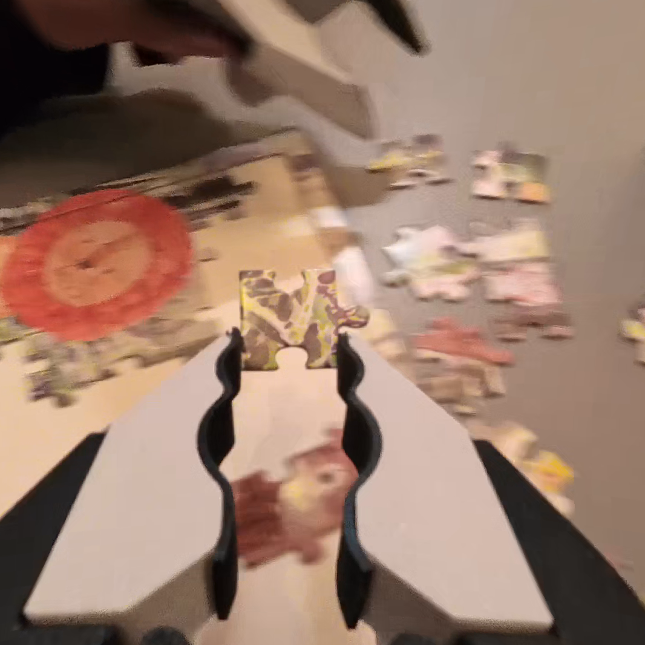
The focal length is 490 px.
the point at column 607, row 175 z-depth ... 277 mm
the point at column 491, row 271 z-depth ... 247 mm
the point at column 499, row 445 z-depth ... 205 mm
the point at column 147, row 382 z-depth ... 217 mm
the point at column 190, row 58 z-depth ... 323 mm
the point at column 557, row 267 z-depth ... 249 mm
